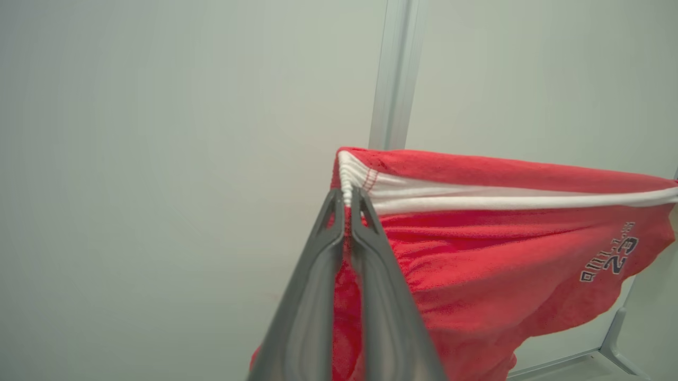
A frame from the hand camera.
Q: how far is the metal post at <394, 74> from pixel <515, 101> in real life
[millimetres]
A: 256
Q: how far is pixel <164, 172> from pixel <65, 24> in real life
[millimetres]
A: 219
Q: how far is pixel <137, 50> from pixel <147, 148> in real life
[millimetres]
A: 131
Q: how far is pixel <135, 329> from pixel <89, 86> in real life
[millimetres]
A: 386
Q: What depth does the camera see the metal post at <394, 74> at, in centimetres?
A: 42.6
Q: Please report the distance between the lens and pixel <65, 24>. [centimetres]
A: 30.2
